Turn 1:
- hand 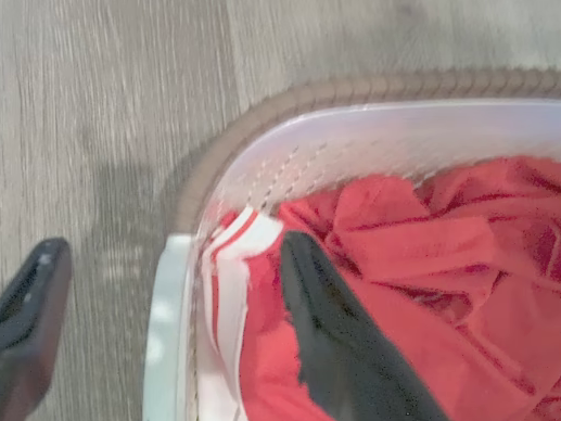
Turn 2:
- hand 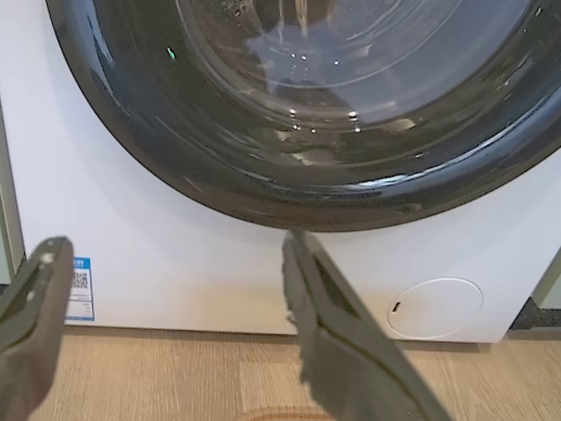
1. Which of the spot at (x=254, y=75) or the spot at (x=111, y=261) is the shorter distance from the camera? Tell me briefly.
The spot at (x=254, y=75) is closer.
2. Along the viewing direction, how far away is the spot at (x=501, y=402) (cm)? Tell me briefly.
Depth: 71.7 cm.
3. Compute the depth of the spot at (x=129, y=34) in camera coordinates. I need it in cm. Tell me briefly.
Maybe 41.9 cm.
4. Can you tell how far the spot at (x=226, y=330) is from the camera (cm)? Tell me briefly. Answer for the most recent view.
Approximately 68.2 cm.
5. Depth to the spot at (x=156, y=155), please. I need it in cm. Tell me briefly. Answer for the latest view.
47.4 cm or so.
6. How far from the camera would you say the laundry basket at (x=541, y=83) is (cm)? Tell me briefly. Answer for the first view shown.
Looks like 22.7 cm.
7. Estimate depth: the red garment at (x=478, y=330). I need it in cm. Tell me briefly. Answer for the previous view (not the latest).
Roughly 28.6 cm.
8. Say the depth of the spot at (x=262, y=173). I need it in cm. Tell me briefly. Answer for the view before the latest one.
The camera is 24.3 cm from the spot at (x=262, y=173).
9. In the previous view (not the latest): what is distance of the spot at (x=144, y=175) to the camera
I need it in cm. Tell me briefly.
32.8 cm from the camera.
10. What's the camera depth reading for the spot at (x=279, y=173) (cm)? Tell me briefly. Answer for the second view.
Estimated at 50.5 cm.
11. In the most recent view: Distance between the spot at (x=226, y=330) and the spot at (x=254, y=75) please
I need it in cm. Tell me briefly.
Close to 34.2 cm.
